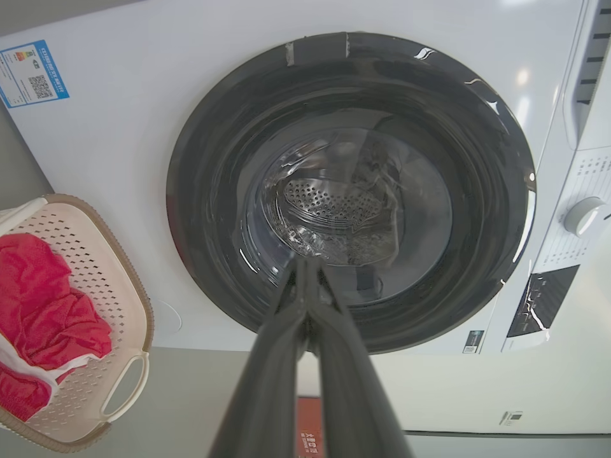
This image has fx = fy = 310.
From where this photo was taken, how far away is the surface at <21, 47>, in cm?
41.3 cm

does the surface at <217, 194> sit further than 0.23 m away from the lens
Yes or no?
yes

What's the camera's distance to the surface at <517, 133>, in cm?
37.9 cm

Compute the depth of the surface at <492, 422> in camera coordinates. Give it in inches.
32.3 in

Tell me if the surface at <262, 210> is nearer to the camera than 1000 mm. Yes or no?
yes

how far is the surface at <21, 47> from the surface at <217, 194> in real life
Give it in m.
0.320 m

